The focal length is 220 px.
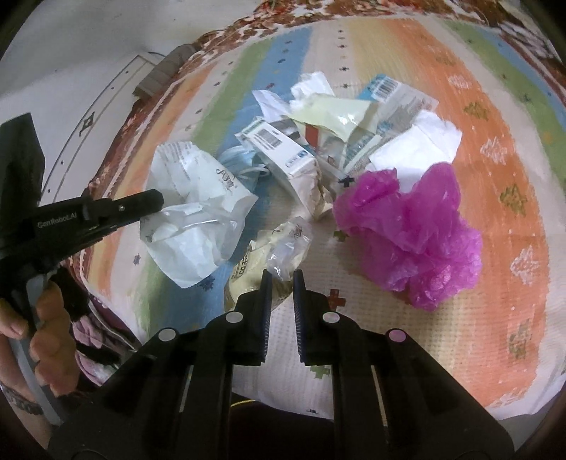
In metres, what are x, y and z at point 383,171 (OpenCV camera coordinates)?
(0.067, -0.034, 0.128)

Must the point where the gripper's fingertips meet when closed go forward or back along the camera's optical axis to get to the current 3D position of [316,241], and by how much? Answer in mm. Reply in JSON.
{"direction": "forward", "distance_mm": 66}

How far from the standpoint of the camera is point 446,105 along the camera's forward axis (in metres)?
0.188

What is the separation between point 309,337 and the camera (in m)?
0.072

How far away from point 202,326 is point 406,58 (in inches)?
19.88

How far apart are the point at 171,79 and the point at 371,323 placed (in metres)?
1.164

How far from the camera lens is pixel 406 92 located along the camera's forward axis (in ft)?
0.688

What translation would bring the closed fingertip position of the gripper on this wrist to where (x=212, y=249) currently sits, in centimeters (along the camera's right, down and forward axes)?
(-4.7, -1.9, 1.2)

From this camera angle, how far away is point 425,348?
119 millimetres

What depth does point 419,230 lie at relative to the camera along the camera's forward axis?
0.101 meters

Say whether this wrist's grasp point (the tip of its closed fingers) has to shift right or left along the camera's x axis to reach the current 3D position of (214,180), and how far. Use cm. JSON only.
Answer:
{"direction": "left", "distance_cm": 5.0}

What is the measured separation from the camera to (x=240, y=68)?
0.463 m

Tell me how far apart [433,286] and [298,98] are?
20.8 centimetres

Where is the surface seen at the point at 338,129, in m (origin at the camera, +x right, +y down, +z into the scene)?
(0.050, -0.082, 0.172)

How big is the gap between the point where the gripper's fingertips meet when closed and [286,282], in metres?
0.008

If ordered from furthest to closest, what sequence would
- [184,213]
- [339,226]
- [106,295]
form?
[106,295] → [339,226] → [184,213]

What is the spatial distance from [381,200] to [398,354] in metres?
0.089

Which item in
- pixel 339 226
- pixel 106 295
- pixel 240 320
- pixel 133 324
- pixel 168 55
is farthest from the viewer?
pixel 168 55

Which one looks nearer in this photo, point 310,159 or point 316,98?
point 310,159

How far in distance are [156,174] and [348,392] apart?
0.191m

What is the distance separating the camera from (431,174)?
0.097 m

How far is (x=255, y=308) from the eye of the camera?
0.087m

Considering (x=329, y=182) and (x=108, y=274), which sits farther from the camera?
(x=108, y=274)

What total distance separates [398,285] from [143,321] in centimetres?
33.9

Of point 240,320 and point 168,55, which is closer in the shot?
point 240,320

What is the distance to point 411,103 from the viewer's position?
0.205 meters

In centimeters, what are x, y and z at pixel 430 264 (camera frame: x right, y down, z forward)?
(8.9, 2.4, 10.5)
